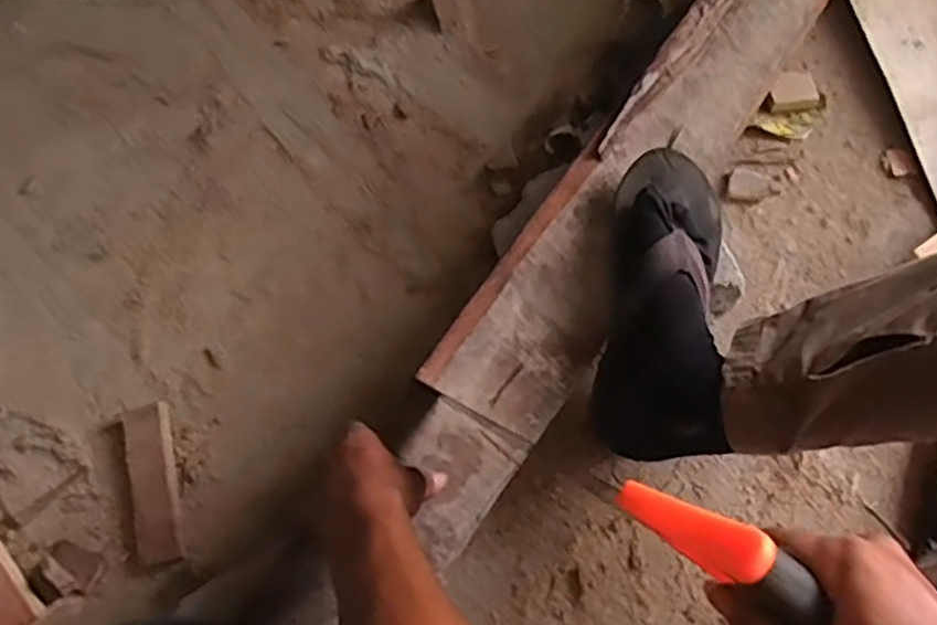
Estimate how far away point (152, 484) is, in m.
0.72
